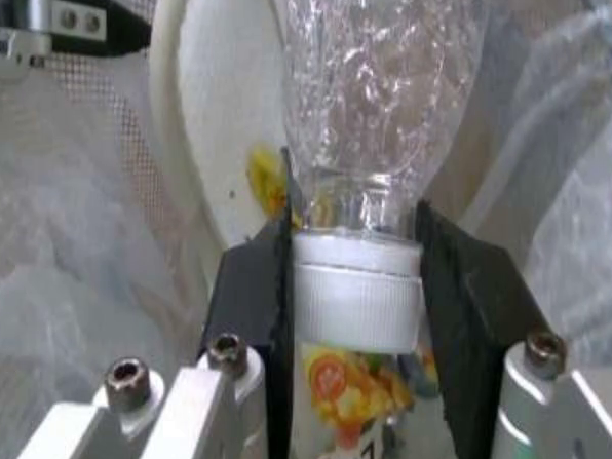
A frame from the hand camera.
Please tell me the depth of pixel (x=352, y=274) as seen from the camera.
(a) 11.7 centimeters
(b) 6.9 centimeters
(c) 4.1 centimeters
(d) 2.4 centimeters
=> a
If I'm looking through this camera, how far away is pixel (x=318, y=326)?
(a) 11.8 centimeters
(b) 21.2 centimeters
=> a
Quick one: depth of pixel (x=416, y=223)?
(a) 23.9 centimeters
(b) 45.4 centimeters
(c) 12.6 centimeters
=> c
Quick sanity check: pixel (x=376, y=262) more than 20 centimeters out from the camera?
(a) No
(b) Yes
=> a
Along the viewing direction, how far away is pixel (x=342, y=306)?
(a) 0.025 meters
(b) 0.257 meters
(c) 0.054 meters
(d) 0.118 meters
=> d
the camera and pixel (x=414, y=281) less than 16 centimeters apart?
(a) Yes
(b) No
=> a
